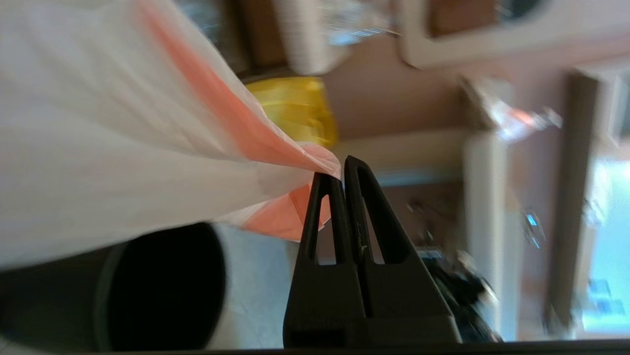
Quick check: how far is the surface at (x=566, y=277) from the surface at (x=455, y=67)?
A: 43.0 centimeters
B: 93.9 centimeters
B
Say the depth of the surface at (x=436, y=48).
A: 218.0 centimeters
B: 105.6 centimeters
B
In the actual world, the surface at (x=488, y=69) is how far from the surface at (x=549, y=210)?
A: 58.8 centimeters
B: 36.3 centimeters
A
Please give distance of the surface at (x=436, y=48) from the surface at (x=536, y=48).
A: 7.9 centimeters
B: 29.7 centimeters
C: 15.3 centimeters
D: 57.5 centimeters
B
